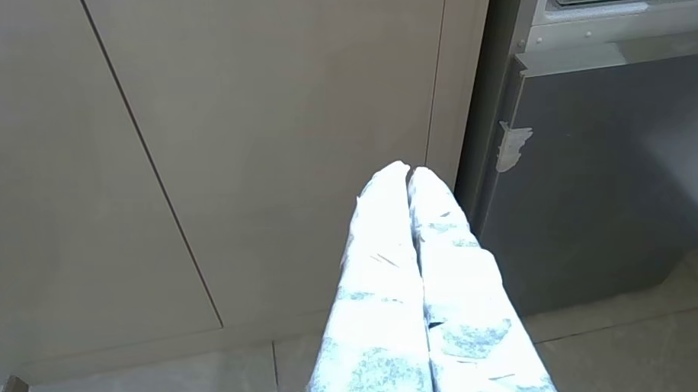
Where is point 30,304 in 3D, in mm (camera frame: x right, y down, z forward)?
(-588, 201, 939)

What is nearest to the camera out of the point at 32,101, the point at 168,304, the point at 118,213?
the point at 32,101

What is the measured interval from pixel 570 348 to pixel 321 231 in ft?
2.364

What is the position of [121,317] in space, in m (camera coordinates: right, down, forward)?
(-0.468, 0.250, 1.039)

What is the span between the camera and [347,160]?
0.858 metres

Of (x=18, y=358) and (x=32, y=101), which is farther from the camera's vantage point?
(x=18, y=358)

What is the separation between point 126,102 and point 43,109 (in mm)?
101

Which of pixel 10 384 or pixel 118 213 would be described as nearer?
pixel 118 213

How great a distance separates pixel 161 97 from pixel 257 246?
0.366m

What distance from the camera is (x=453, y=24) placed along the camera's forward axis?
0.715m

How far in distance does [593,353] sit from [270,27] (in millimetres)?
1085

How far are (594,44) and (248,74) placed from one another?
1.679 feet

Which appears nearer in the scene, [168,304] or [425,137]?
[425,137]

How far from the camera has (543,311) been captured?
4.213 ft

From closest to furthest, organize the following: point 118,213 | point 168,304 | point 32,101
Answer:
point 32,101 → point 118,213 → point 168,304

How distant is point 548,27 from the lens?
73.1 cm

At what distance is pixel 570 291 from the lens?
1233mm

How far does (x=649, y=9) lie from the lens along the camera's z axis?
2.459 feet

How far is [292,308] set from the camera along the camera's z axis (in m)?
1.164

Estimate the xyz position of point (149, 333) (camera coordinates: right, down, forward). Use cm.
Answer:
(-43.6, 30.0, 110.3)

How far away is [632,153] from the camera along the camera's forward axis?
34.47 inches

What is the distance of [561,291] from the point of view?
4.007 feet

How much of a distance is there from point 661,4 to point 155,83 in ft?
2.432
